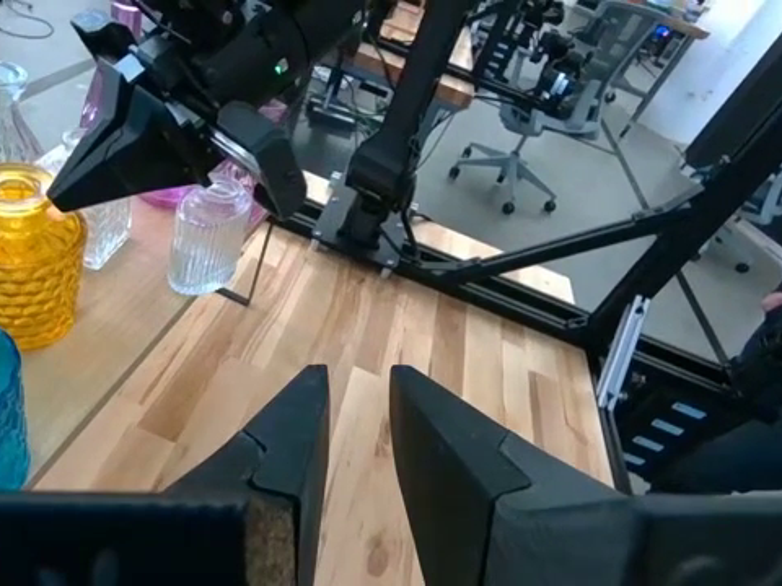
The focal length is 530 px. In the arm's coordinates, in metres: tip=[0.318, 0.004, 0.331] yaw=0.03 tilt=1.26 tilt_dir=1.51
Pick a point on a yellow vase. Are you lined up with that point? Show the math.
Yellow vase: at (12, 241)
Where the gripper would land if it went straight down: below the picture
Gap right in the picture ~ -0.146 m
Gap up in the picture ~ 0.158 m
Picture right, in the arm's axes = (cos(yaw), sin(yaw)) = (cos(0.03), sin(0.03)) = (1.000, 0.030)
Picture up, in the arm's axes = (-sin(yaw), cos(yaw)) = (-0.030, 1.000)
Move = gap right * picture right + gap up * picture up = -0.146 * (1.000, 0.030) + 0.158 * (-0.030, 1.000) = (-0.151, 0.154) m
Target = tip + move = (0.318, 0.004) + (-0.151, 0.154) = (0.167, 0.158) m
Length of the move = sqrt((-0.151)**2 + 0.154**2) = 0.216 m
Lined up (within 0.02 m)? 0.216 >= 0.02, so no
